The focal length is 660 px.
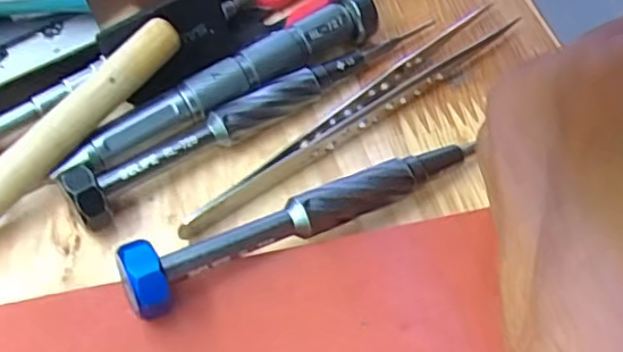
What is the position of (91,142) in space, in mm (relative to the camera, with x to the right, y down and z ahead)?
(-60, -9, 178)

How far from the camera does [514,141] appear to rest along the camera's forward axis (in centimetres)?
12.3

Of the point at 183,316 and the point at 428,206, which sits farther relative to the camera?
the point at 428,206

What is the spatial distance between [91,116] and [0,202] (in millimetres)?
31

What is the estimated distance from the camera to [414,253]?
0.169 metres

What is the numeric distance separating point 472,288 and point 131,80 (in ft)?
0.346

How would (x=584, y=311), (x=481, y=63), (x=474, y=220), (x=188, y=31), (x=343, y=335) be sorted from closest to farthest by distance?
(x=584, y=311) < (x=343, y=335) < (x=474, y=220) < (x=188, y=31) < (x=481, y=63)

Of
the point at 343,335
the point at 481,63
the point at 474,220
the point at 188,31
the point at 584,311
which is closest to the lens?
the point at 584,311

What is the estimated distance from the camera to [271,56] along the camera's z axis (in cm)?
20.0

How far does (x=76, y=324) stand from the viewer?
15.4 centimetres

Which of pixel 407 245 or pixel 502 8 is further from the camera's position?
pixel 502 8

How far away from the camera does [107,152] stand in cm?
18.0

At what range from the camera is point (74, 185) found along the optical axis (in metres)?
0.163

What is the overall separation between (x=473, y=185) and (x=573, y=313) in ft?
0.314

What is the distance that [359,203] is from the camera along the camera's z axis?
17.1cm

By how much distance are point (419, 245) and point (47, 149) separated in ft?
0.325

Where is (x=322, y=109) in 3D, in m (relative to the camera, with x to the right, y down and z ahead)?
(0.003, -0.020, 0.203)

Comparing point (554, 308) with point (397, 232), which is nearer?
point (554, 308)

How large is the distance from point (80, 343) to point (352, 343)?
0.206ft

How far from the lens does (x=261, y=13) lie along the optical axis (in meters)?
0.222

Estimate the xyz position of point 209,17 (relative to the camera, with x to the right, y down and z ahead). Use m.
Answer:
(-0.032, -0.049, 0.204)

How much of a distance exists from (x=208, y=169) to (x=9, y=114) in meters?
0.057

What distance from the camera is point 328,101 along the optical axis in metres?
0.204
